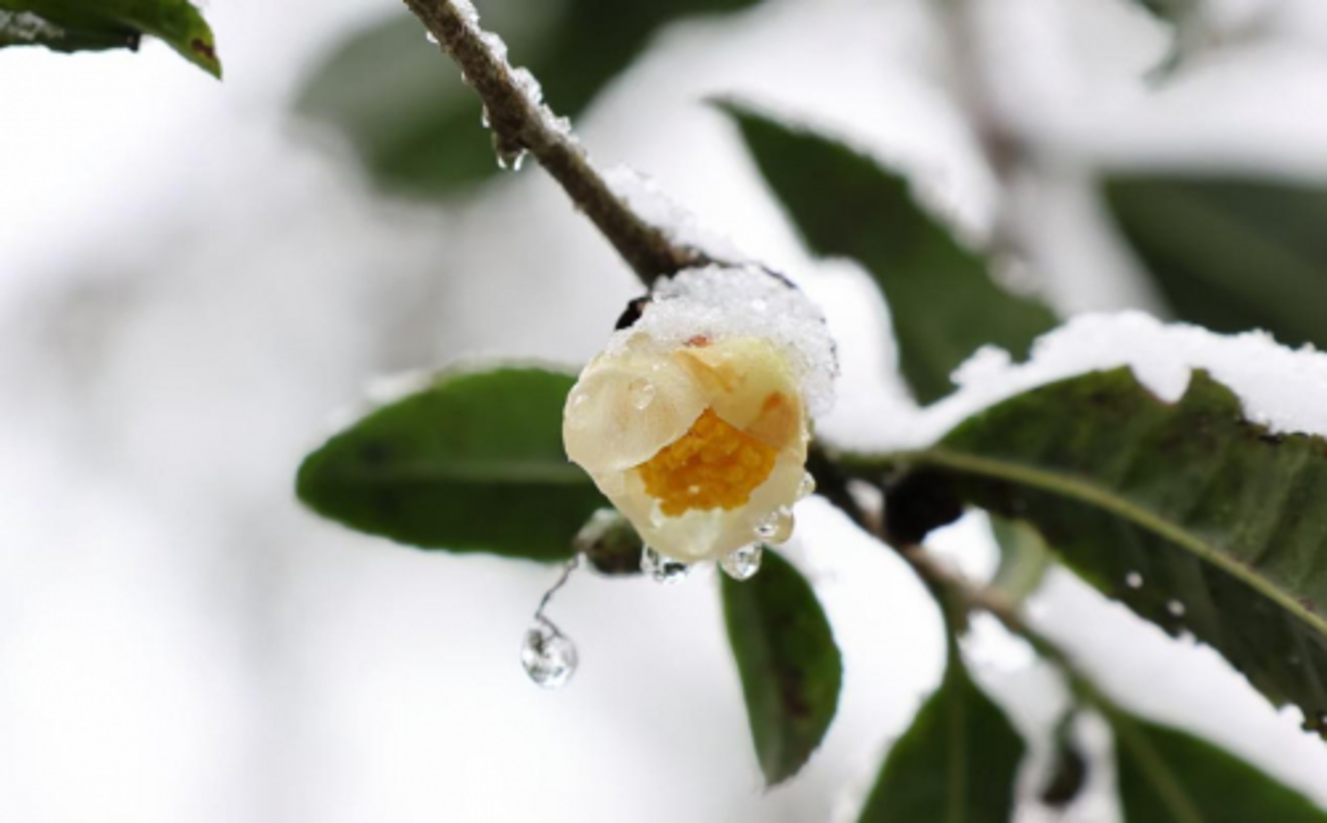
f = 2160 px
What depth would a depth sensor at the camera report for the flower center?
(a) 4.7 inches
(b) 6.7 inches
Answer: b
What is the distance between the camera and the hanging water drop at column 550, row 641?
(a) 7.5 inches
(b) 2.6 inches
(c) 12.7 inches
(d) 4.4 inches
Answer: a
